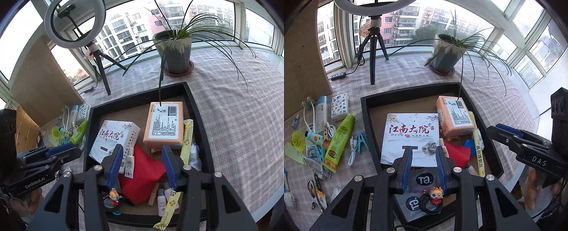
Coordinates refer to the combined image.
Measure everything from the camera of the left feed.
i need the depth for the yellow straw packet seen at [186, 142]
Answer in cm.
About 20.7 cm.
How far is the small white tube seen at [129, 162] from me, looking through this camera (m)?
Somewhere near 0.220 m.
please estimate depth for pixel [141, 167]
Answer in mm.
Around 214 mm.
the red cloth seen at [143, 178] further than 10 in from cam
no
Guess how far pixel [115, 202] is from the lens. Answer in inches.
Approximately 7.7 in.
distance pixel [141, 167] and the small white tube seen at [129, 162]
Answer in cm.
The distance is about 2.6 cm.
